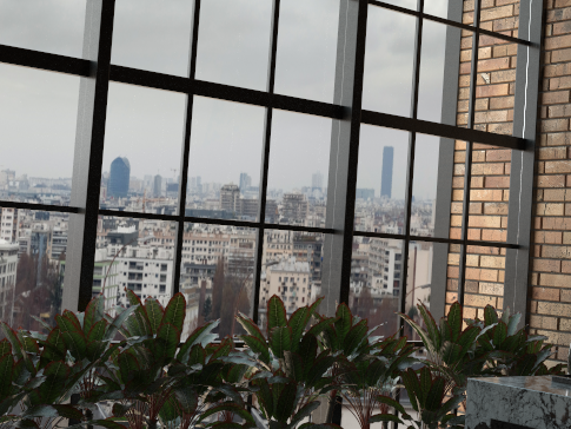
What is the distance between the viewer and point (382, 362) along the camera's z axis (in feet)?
13.6

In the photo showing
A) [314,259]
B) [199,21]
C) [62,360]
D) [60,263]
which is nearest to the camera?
[62,360]

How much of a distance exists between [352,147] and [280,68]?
0.48m

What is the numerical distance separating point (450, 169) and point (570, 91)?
29.9 inches

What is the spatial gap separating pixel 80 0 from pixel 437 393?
213 cm

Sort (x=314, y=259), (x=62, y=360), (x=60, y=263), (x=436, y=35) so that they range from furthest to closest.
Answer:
(x=436, y=35) > (x=314, y=259) > (x=60, y=263) > (x=62, y=360)

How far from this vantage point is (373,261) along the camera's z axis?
4837 millimetres

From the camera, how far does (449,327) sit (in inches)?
175

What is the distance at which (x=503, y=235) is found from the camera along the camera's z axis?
17.5 ft

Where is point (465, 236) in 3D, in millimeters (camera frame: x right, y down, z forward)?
(898, 109, 5163)

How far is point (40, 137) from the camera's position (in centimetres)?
391

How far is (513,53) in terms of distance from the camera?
212 inches

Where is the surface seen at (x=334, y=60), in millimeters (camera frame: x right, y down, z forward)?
(224, -693, 4694)

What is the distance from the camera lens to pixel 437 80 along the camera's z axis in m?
5.06

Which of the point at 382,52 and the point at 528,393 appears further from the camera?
the point at 382,52

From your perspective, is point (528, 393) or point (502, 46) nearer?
point (528, 393)

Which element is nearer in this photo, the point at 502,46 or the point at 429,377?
the point at 429,377

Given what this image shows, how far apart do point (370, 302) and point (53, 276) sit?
1541mm

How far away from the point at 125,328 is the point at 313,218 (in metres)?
1.00

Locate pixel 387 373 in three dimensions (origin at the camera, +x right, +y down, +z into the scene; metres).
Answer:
(0.42, 0.65, 4.31)

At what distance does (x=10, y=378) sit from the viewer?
325 centimetres

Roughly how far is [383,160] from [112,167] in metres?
1.38

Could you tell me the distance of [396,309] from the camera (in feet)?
16.1
